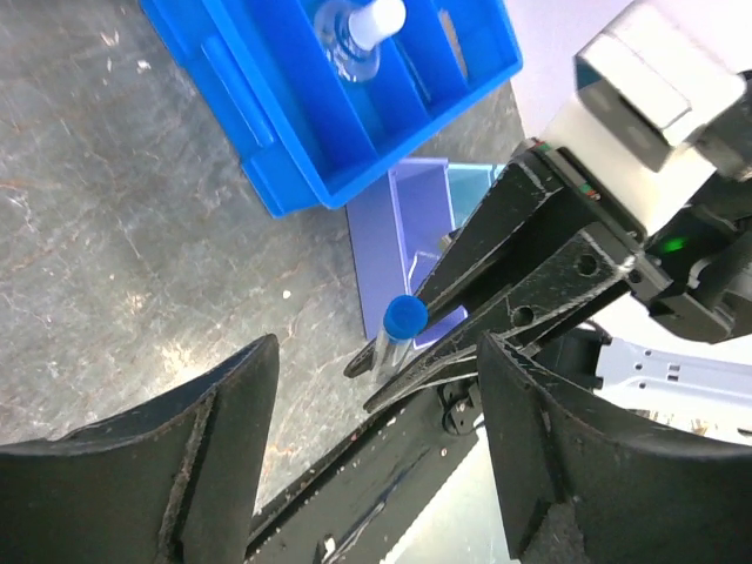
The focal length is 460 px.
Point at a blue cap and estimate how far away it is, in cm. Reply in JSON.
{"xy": [405, 317], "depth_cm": 15.8}
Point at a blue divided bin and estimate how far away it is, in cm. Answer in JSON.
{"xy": [314, 135], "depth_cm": 42.1}
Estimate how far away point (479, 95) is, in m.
0.462
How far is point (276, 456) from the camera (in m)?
0.389
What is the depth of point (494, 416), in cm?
12.2
